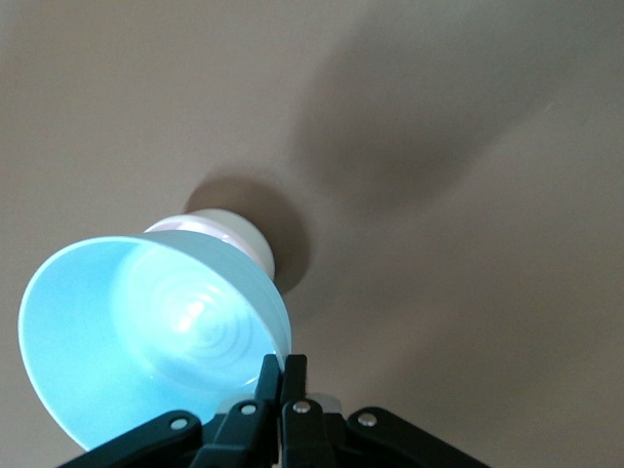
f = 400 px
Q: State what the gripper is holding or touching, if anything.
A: The gripper appears to be gripping the rim of a light blue cup.
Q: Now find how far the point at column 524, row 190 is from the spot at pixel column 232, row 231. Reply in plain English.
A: approx 21.1 centimetres
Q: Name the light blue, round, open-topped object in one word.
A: Cup
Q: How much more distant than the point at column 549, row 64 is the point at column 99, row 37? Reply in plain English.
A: Around 5.9 centimetres deeper.
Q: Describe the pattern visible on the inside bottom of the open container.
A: It has faint concentric rings around a bright glare.
